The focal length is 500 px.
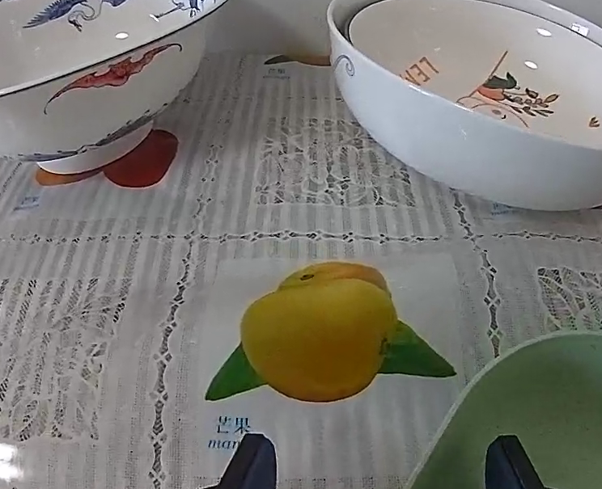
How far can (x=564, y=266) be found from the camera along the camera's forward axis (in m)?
0.203

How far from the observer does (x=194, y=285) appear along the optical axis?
0.197m

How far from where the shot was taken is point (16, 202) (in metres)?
0.236

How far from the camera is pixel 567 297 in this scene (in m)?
0.192

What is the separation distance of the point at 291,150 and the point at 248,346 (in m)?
0.123

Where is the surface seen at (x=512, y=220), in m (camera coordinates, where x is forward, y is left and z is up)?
(0.228, -0.102, 0.014)

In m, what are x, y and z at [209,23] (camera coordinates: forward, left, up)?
(0.213, 0.045, 0.102)

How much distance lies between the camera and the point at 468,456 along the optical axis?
0.336 feet

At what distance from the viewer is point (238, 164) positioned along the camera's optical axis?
251 millimetres

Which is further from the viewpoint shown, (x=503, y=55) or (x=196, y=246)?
(x=503, y=55)

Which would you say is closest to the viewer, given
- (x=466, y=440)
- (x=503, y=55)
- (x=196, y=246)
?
(x=466, y=440)

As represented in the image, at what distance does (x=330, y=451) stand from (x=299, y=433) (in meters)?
0.012

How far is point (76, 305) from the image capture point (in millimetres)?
191

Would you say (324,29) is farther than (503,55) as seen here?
Yes

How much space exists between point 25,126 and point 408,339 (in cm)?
17.8

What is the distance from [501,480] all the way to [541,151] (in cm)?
12.9

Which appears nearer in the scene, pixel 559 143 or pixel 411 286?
pixel 559 143

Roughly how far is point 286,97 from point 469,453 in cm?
24.5

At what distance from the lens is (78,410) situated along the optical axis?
6.31 inches

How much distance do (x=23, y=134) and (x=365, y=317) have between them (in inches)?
6.40

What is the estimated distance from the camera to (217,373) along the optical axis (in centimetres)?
16.9

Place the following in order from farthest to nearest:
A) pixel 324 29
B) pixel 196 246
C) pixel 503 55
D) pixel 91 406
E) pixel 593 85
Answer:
1. pixel 324 29
2. pixel 503 55
3. pixel 593 85
4. pixel 196 246
5. pixel 91 406

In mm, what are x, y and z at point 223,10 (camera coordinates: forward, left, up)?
(325, 59, 167)
